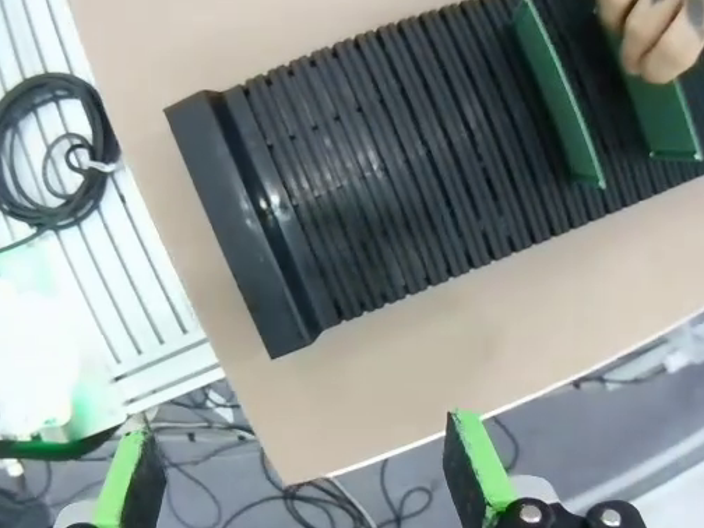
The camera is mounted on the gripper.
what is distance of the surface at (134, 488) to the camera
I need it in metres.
0.105 m.

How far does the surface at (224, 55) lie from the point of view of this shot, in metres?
0.333 m.

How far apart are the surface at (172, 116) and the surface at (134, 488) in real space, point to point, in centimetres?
24.5 cm.

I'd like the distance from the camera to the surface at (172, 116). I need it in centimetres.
29.3 cm.

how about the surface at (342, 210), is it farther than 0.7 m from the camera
No.

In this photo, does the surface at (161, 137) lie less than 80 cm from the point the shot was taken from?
Yes.

